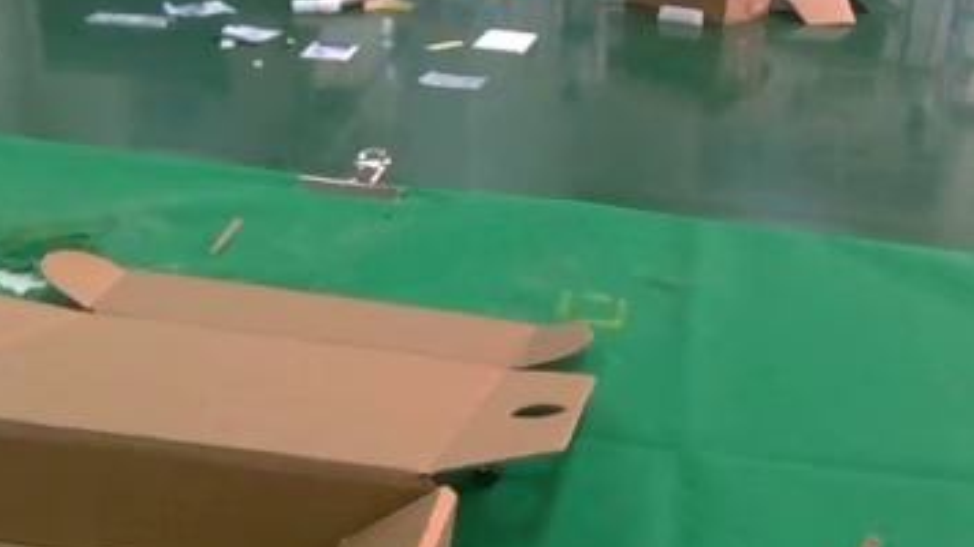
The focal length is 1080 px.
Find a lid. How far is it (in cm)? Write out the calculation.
Position in the image: (209, 302)
Edges: (46, 276), (579, 353)
Span in the image = √((579 − 46)² + (353 − 276)²) = 539 px
True span ≈ 29.1 cm
Depth = focal length × true span / span in the image = 1080 × 29.1 / 539 = 58.3 cm
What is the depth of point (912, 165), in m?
3.103
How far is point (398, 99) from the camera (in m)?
3.215
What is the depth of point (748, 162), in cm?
302.8
